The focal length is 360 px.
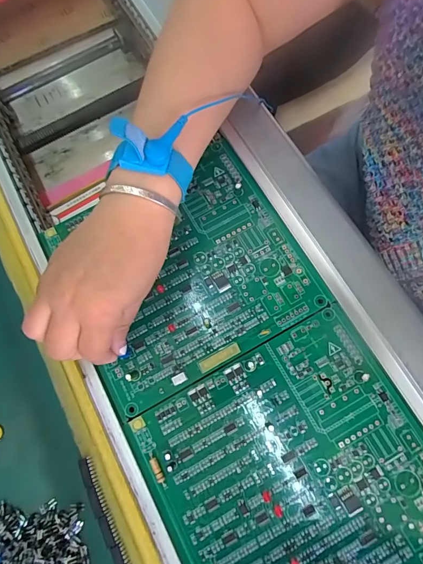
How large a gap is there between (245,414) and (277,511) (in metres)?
0.066

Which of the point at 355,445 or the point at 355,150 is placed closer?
the point at 355,445

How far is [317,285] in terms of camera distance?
294mm

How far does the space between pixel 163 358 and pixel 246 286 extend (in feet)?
0.290

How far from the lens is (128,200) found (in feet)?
0.762

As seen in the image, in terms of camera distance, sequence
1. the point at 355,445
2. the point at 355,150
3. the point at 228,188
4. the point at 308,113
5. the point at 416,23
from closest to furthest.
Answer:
the point at 416,23
the point at 355,445
the point at 228,188
the point at 355,150
the point at 308,113

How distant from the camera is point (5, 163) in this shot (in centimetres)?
34.7

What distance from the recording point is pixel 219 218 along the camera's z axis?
315 millimetres

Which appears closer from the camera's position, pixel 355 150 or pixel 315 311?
pixel 315 311

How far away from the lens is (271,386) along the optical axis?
274 mm

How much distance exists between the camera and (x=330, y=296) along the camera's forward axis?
0.291 metres

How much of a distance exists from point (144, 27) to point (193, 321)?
0.324 m

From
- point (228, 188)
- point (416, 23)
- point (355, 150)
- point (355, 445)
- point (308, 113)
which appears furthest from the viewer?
point (308, 113)

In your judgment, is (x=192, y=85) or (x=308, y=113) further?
(x=308, y=113)

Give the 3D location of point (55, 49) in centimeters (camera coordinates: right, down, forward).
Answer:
(-22.2, -33.0, 51.1)

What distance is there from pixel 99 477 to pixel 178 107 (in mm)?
262

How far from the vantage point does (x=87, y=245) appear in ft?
0.750

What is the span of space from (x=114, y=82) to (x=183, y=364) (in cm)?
42.7

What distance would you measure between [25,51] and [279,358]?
54.5 cm

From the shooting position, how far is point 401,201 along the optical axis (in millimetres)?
301

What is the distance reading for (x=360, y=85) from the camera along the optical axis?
1.949 ft

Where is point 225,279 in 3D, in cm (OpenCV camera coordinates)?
(1.2, -0.2, 29.9)

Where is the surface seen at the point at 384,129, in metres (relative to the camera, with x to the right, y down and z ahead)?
(0.137, -0.121, 0.287)
